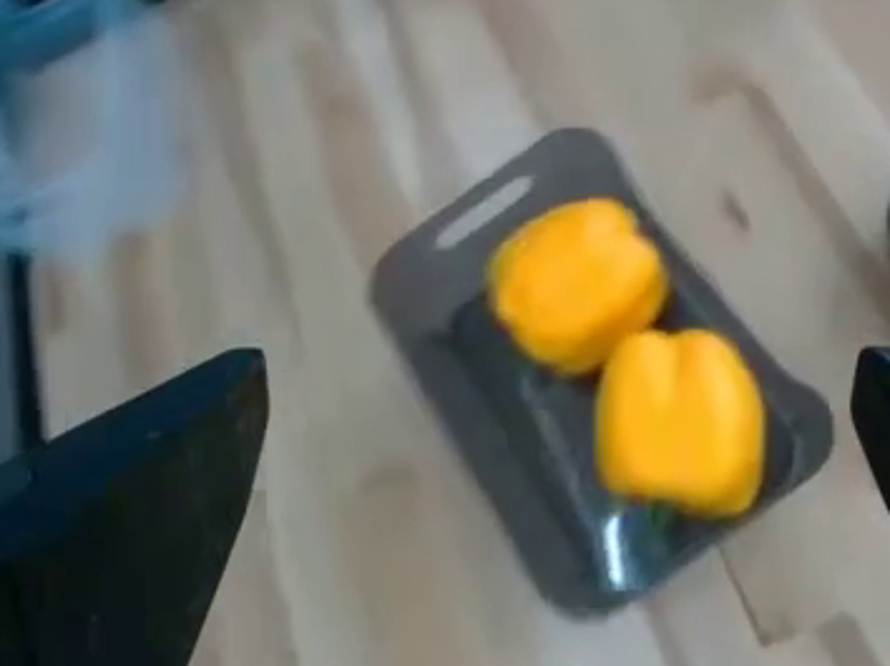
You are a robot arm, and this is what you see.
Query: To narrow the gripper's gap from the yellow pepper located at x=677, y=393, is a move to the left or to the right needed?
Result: Right
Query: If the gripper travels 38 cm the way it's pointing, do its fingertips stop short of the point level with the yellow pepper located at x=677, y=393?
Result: Nope
